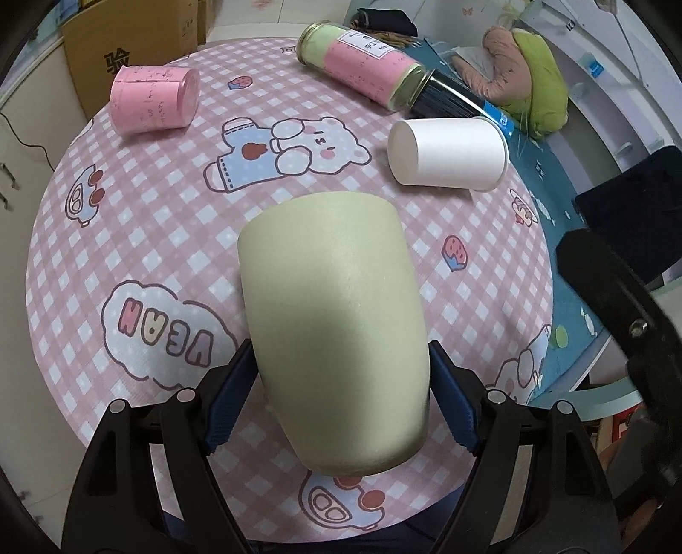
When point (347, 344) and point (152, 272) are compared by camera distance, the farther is point (152, 272).
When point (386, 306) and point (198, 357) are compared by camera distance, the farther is point (198, 357).
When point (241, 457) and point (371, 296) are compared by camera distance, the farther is point (241, 457).
